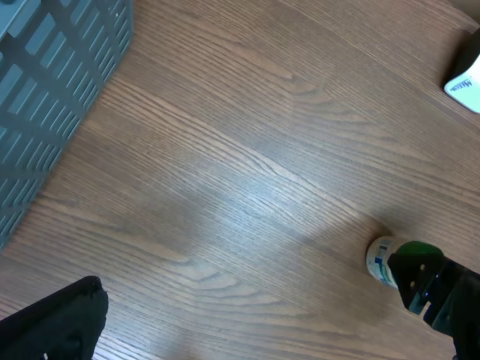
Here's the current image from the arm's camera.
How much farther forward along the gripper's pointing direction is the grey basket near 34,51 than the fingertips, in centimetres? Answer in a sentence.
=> The approach depth from the fingertips to the grey basket near 34,51 is about 13.6 centimetres.
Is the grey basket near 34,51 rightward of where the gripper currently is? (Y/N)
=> N
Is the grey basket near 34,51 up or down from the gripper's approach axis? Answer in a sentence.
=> To aim directly at the grey basket near 34,51, the end effector must shift, in its own frame, up.
